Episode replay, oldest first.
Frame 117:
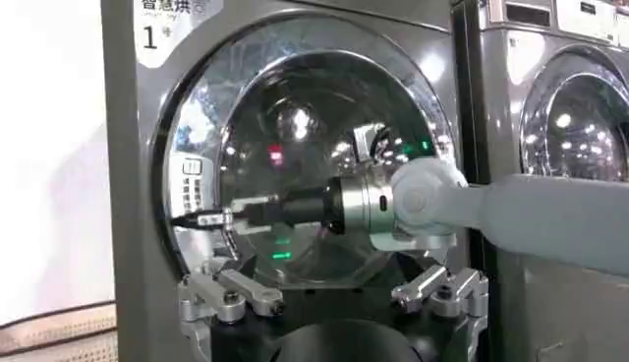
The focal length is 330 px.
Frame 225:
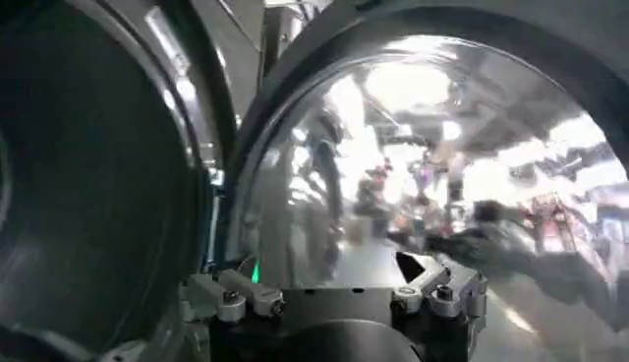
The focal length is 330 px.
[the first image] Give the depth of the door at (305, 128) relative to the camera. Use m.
0.596

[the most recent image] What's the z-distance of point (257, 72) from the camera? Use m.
0.594

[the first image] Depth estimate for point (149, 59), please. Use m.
0.455

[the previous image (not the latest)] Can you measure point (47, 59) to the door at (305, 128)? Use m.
1.027

